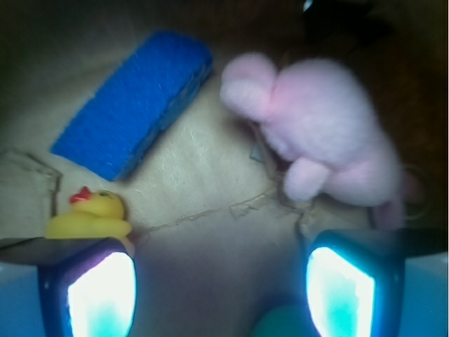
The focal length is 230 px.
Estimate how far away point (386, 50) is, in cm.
9.4
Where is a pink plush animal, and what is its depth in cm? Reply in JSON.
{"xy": [323, 133], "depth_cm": 7.3}
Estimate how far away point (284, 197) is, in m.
0.11
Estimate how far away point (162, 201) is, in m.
0.11
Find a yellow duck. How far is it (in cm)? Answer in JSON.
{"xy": [92, 216], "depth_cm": 8.3}
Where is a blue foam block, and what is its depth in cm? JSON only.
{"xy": [132, 102], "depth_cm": 9.3}
